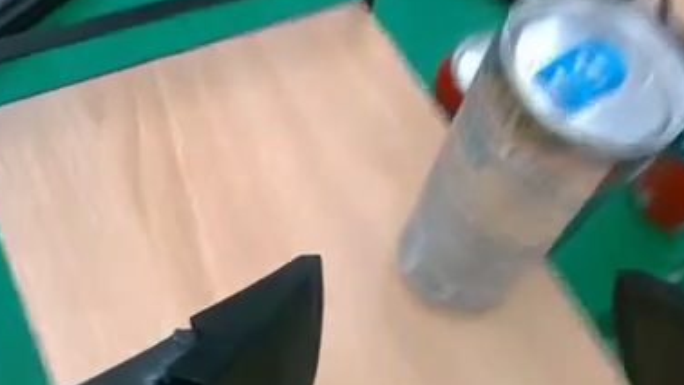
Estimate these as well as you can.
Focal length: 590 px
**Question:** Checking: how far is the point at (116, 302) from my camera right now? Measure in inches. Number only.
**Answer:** 9.1

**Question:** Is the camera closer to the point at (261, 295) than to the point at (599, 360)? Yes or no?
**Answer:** Yes

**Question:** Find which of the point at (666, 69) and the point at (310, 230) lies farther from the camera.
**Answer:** point at (310, 230)

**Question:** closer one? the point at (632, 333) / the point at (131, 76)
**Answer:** point at (632, 333)

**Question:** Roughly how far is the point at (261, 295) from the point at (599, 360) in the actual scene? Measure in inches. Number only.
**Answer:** 8.0

